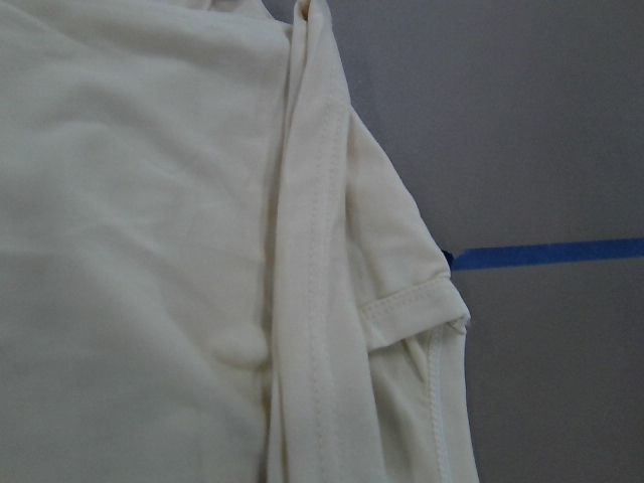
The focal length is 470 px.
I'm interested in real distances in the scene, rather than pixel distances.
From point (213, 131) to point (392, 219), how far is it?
0.282ft

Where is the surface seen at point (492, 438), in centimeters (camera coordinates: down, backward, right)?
(8.1, -19.0, 6.9)

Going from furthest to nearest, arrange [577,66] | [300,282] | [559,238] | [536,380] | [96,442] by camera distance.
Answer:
[577,66] > [559,238] > [536,380] > [300,282] > [96,442]

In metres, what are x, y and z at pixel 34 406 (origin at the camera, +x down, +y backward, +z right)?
(0.054, -0.151, -0.094)

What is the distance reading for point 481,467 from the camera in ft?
0.607

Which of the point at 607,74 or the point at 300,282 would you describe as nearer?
the point at 300,282

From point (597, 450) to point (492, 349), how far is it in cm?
6.1

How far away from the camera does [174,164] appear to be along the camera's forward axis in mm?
187

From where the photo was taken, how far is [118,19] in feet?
0.661

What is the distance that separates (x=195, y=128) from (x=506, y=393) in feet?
0.572

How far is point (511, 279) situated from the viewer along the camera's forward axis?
218 mm

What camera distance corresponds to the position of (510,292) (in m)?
0.216

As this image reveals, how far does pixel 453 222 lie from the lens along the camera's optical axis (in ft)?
0.727

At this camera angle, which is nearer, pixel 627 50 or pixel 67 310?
pixel 67 310

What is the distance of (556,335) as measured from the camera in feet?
0.702

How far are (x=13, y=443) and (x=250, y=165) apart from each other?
129 mm

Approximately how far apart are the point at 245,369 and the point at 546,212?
0.554 ft

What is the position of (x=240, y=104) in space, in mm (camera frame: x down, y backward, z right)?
(-63, -214, -38)

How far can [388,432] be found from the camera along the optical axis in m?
0.174

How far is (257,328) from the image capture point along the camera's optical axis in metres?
0.173

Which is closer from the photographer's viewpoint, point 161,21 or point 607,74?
point 161,21

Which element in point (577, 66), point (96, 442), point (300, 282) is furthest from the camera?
point (577, 66)
